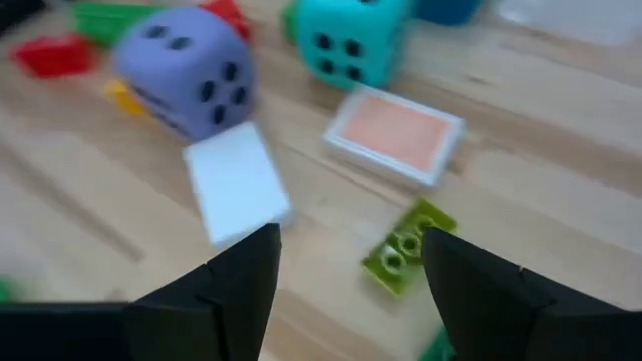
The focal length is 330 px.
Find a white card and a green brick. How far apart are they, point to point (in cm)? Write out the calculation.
White card: at (236, 186), depth ~ 24.3 cm
Green brick: at (407, 246), depth ~ 20.9 cm
Offset in the image plane ~ 12.3 cm
Depth offset = 24.3 - 20.9 = 3.4 cm
Distance = sqrt(offset in the image plane**2 + depth offset**2) = sqrt(12.3**2 + 3.4**2) = 12.8 cm
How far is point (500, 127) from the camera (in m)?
0.271
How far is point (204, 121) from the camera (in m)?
0.258
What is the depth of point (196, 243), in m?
0.245
